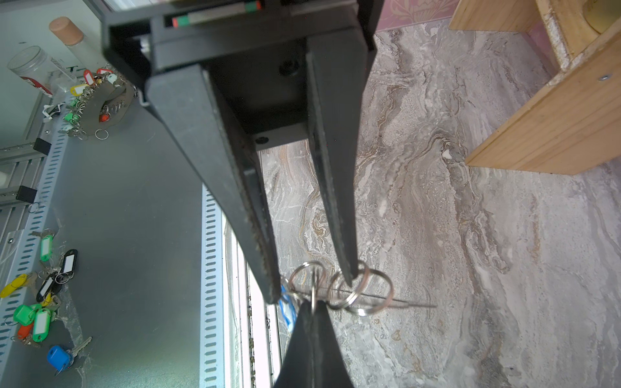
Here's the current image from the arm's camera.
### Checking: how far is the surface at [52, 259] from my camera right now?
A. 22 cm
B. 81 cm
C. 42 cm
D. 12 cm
C

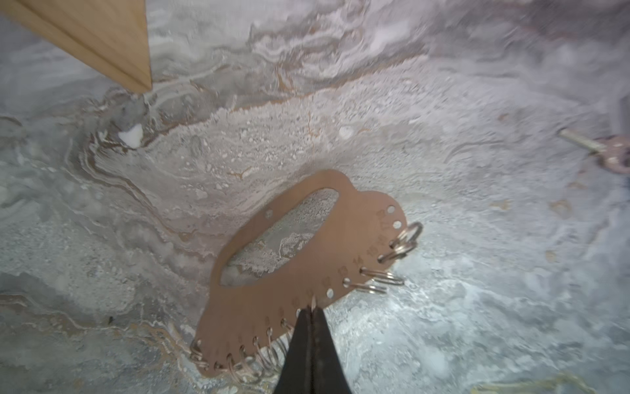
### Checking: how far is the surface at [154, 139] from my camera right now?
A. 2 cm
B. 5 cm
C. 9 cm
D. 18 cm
D

